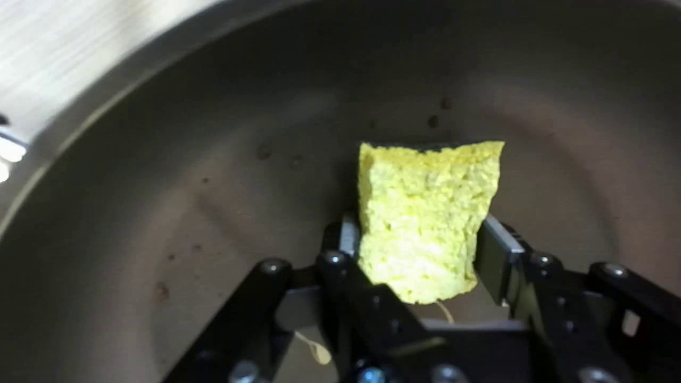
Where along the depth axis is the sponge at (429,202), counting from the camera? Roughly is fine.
14 cm.
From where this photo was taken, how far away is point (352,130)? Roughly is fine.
Approximately 15 cm.
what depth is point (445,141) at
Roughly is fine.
I'd say 16 cm.
